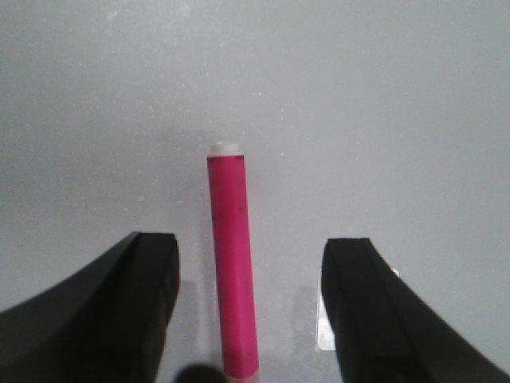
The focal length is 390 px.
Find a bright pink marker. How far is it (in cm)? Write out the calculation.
Pixel: (225, 161)
Edge pixels: (216, 263), (251, 260)
Size in pixels = sqrt((251 - 216)^2 + (263 - 260)^2) = 35 px
Real size: about 1.5 cm
Distance from the camera = focal length * real size / size in pixels = 390 * 1.5 / 35 = 16.7 cm
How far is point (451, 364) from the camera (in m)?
0.07
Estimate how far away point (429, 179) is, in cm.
19.0
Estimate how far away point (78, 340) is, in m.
0.07
